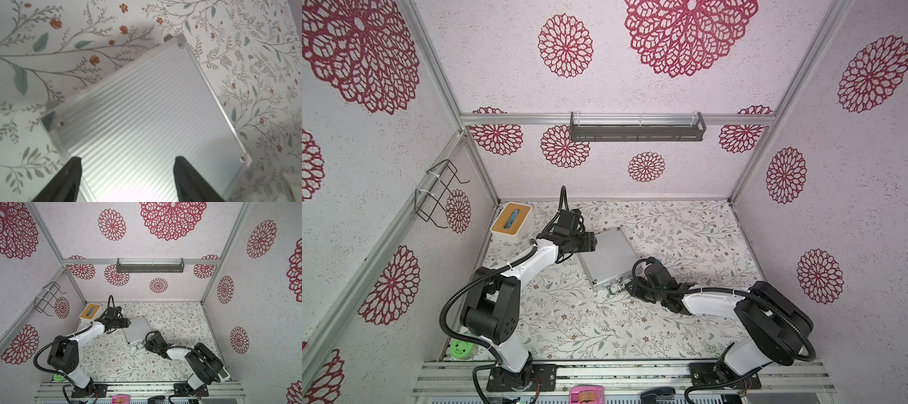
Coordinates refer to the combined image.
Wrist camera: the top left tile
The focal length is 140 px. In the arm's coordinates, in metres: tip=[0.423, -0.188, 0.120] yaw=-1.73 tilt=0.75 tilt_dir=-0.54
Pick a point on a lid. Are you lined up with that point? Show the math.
Lid: pixel (144, 111)
Going straight down, the gripper lands at: (114, 146)
Error right in the picture: about 0.035 m
Error up in the picture: about 0.035 m
Picture right, in the arm's axes = (cos(yaw), sin(yaw)) = (cos(-1.73), sin(-1.73)) = (-0.159, -0.987)
Picture up, in the arm's axes = (-sin(yaw), cos(yaw)) = (0.987, -0.159)
Move = error right * picture right + error up * picture up = 0.035 * (-0.159, -0.987) + 0.035 * (0.987, -0.159) = (0.029, -0.040) m
New position = tip + move = (0.423, -0.188) + (0.029, -0.040) = (0.452, -0.228) m
Distance to move = sqrt(0.029^2 + (-0.040)^2) = 0.049 m
Lined up (within 0.02 m)? 0.049 >= 0.02, so no
